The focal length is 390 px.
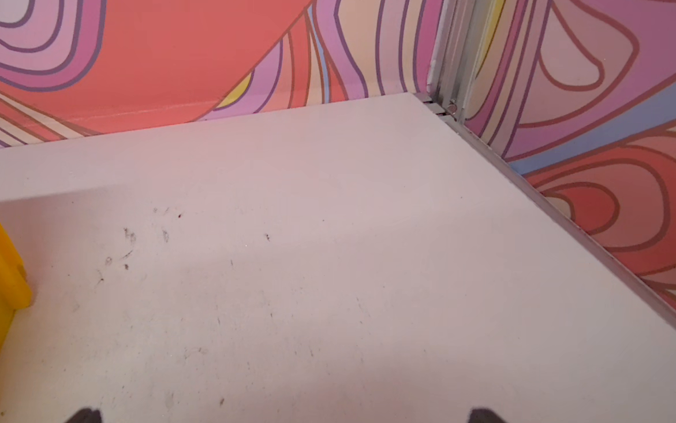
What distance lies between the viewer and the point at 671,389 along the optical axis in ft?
0.72

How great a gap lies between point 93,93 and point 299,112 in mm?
216

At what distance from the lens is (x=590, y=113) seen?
0.35 m

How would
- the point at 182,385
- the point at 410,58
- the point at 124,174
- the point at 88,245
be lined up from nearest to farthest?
the point at 182,385 < the point at 88,245 < the point at 124,174 < the point at 410,58

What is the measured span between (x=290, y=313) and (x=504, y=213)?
178 mm

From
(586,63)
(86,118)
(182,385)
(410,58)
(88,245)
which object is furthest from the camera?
(410,58)

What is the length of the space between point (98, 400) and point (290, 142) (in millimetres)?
252

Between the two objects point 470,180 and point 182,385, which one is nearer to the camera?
point 182,385

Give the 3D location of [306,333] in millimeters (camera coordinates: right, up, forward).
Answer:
(-20, -64, 219)

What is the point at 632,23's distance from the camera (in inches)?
12.16

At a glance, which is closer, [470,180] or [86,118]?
[470,180]

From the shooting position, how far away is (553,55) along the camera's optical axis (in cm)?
37.4

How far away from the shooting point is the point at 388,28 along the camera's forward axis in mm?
441

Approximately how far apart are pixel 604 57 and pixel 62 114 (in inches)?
19.44

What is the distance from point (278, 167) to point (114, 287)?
162 millimetres

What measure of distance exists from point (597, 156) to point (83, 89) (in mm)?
476

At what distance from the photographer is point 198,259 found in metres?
0.25

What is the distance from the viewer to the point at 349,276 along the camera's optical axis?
0.25 m

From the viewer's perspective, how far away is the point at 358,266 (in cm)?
26.0

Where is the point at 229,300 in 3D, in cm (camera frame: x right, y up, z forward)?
(-6.8, -5.1, 23.1)

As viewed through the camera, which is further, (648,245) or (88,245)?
(648,245)

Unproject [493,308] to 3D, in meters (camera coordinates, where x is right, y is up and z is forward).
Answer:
(0.088, -0.053, 0.244)

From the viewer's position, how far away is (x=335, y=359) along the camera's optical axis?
20.9 cm
